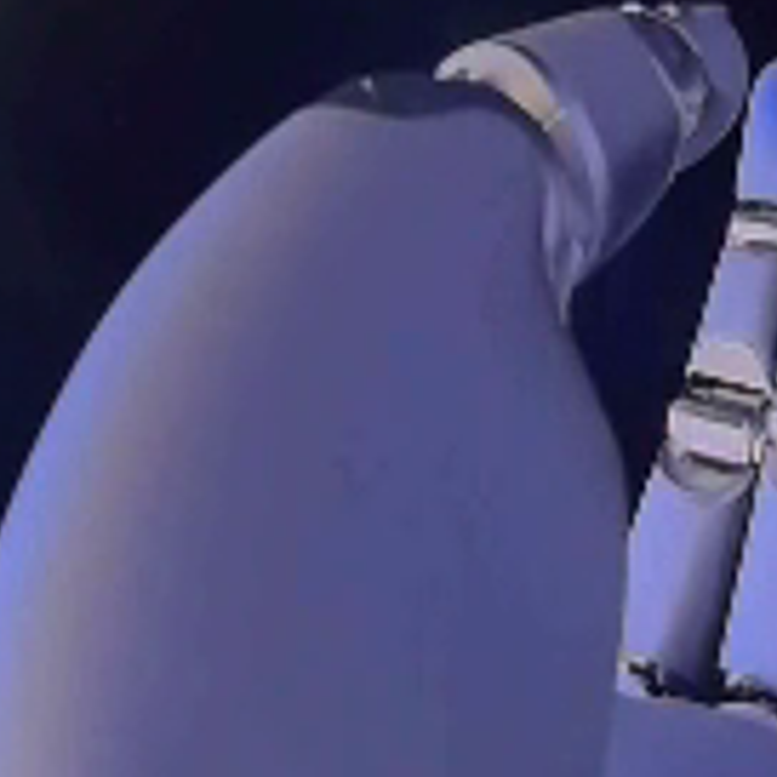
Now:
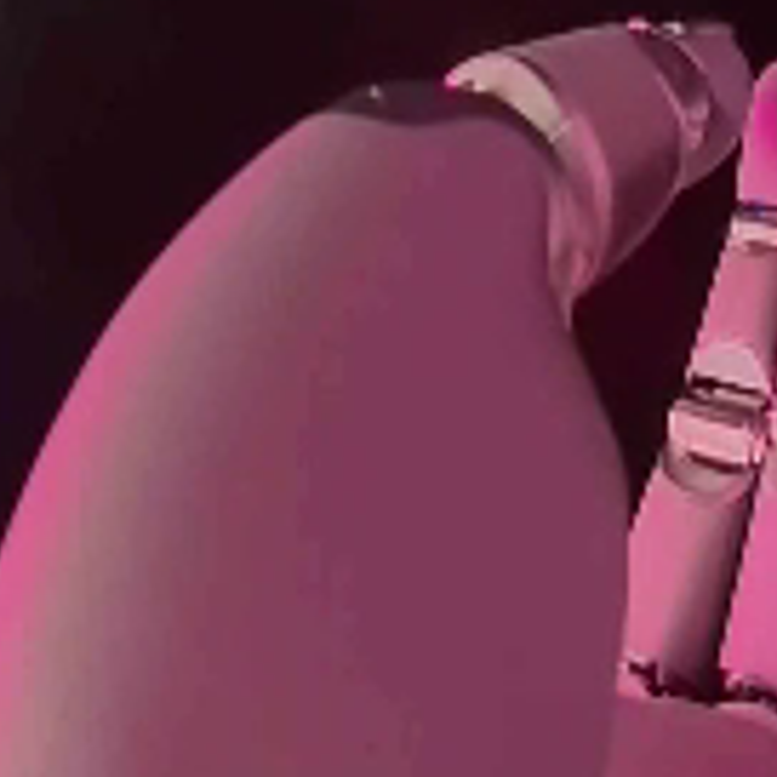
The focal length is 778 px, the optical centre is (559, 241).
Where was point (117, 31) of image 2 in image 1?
[124, 13]
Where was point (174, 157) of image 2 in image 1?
[181, 137]
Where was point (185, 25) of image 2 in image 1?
[192, 6]
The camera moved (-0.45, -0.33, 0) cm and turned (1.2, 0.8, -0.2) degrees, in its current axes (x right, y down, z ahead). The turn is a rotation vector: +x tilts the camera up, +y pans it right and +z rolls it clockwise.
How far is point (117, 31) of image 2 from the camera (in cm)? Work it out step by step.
Same point in image 1: (124, 13)
Lens distortion: too large to triangulate
Estimated depth ≈ 100.0 cm
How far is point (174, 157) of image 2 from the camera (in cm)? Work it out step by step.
Same point in image 1: (181, 137)
Lens distortion: too large to triangulate
Estimated depth ≈ 89.5 cm
